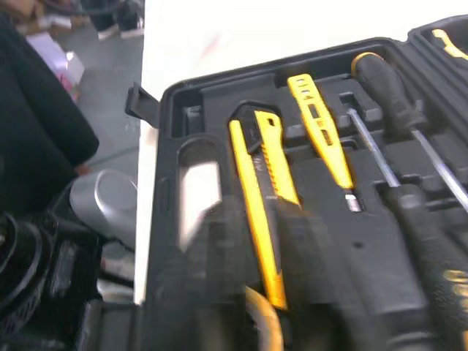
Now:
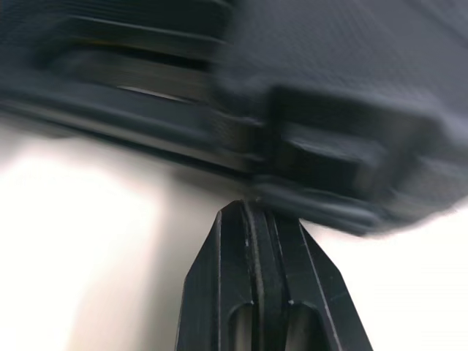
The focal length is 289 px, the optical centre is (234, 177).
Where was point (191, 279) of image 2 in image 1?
on the gripper
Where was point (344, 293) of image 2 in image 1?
on the gripper
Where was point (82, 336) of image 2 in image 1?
out of view
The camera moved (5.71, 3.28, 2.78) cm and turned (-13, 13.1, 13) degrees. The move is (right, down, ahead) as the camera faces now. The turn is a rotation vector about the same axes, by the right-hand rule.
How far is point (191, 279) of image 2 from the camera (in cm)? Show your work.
Match in image 1: it moves with the camera, so can't triangulate
Estimated depth ~ 6.1 cm
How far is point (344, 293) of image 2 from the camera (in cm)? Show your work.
Match in image 1: it moves with the camera, so can't triangulate
Estimated depth ~ 5.8 cm
